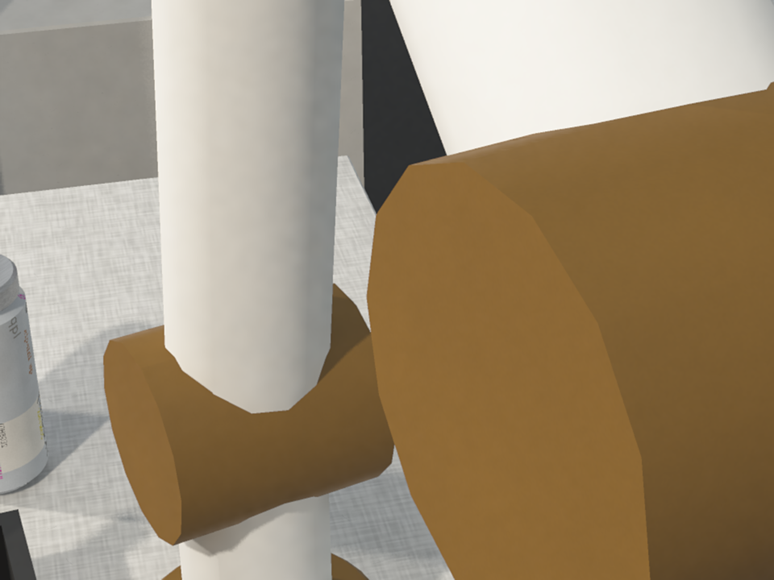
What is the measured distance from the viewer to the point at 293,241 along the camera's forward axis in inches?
26.91

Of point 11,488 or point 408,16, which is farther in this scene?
point 11,488

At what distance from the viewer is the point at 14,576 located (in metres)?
0.822

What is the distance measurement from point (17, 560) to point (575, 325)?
618mm

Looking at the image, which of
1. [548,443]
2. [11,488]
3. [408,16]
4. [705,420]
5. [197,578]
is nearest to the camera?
[705,420]

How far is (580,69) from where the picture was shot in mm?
314

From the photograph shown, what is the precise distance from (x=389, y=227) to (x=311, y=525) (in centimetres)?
48.7

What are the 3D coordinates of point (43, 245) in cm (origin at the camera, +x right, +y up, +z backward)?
(-25.6, 3.3, -124.3)

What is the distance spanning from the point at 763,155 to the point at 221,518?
0.496 metres

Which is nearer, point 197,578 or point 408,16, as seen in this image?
point 408,16

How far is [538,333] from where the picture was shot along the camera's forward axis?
279 millimetres

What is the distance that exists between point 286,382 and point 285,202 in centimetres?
9.7

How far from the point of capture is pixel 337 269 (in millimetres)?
1210

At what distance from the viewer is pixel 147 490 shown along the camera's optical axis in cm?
77.6

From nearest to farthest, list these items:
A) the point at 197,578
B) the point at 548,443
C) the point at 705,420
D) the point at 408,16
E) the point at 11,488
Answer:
the point at 705,420 < the point at 548,443 < the point at 408,16 < the point at 197,578 < the point at 11,488

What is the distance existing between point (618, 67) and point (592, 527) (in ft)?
0.289

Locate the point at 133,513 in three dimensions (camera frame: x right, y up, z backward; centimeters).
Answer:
(-14.8, -13.1, -97.9)

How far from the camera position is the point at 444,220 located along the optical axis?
0.982 feet

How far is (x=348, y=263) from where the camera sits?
1.217 meters

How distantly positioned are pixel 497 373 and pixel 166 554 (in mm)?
681

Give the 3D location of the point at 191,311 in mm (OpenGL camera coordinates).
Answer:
(-83, -9, -708)

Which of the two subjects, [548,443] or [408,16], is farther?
[408,16]

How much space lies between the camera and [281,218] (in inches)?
26.52
